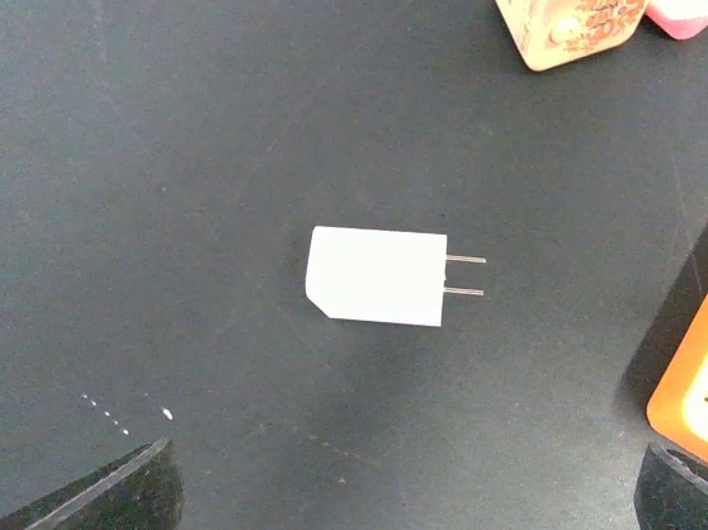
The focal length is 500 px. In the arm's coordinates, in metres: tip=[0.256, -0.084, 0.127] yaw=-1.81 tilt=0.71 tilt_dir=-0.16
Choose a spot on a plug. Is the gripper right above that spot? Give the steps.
Plug: pixel (368, 275)
Where the gripper would land: (433, 455)
Offset right in the picture ≈ -0.021 m
Offset up in the picture ≈ 0.065 m
Picture right, in the arm's axes = (cos(yaw), sin(yaw)) = (cos(-1.81), sin(-1.81)) = (-0.237, -0.972)
Picture up, in the arm's axes = (-sin(yaw), cos(yaw)) = (0.972, -0.237)
Move = offset right · picture right + offset up · picture up = -0.021 · (-0.237, -0.972) + 0.065 · (0.972, -0.237) = (0.068, 0.005) m
Goal = tip + move = (0.256, -0.084) + (0.068, 0.005) = (0.324, -0.079) m
Length of the move = √(0.068² + 0.005²) = 0.068 m
Lined up (within 0.02 m)? 0.068 ≥ 0.02, so no
